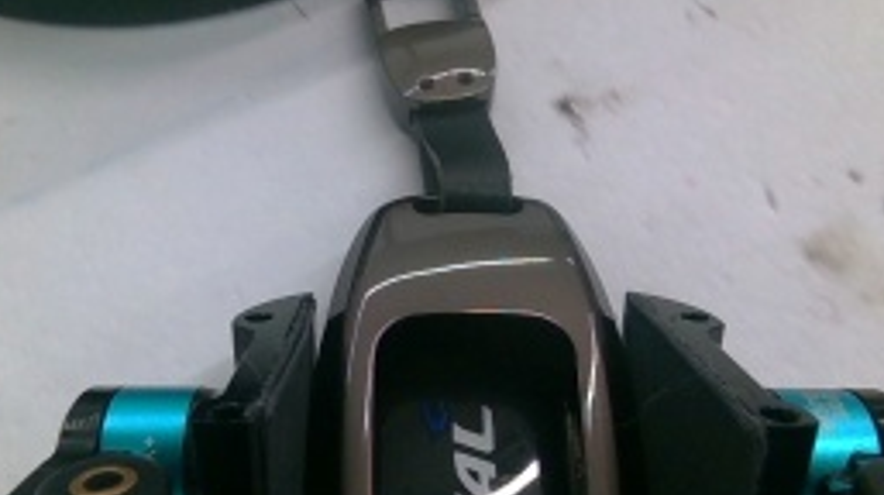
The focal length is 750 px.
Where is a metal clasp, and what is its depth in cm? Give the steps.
Position in the image: (442, 63)
Edges: (379, 51), (482, 24)
Apparent size = √((482 - 379)² + (51 - 24)²) = 106 px
True size ≈ 1.9 cm
Distance from the camera = focal length × true size / apparent size = 750 × 1.9 / 106 = 13.4 cm
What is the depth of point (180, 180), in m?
0.131
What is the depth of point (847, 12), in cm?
15.1
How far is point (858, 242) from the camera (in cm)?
12.6
